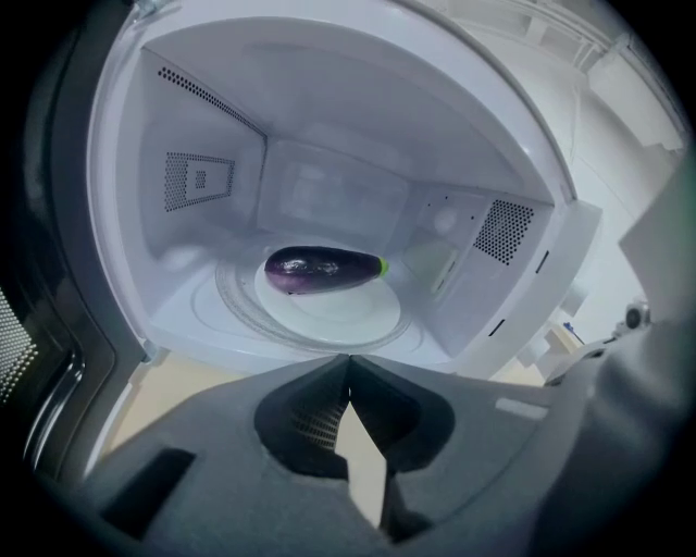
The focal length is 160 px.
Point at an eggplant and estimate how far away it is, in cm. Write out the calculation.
Position in the image: (323, 269)
Edge pixels: (325, 247), (325, 292)
Size in the image = 292 - 247 = 45 px
Real size ≈ 4.4 cm
Distance = focal length * real size / size in the image = 160 * 4.4 / 45 = 15.6 cm
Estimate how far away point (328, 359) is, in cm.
9.8
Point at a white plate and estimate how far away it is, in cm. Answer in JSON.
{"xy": [336, 316], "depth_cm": 15.6}
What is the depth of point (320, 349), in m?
0.125
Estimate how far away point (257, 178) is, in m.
0.239
